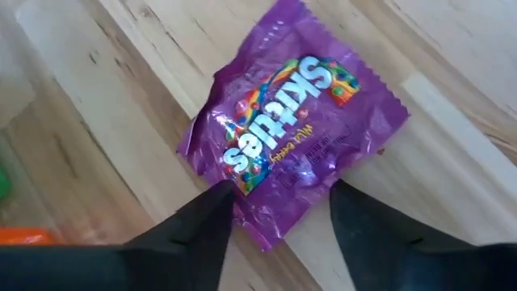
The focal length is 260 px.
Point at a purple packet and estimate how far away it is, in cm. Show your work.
Pixel: (302, 113)
Edges: (213, 184), (353, 52)
Span in pixels = √((353 - 213)² + (184 - 52)²) = 192 px
Actual span ≈ 6.6 cm
Depth = focal length · actual span / span in pixels = 260 · 6.6 / 192 = 8.9 cm
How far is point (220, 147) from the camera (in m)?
0.091
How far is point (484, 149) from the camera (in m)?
0.091
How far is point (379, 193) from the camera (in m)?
0.096
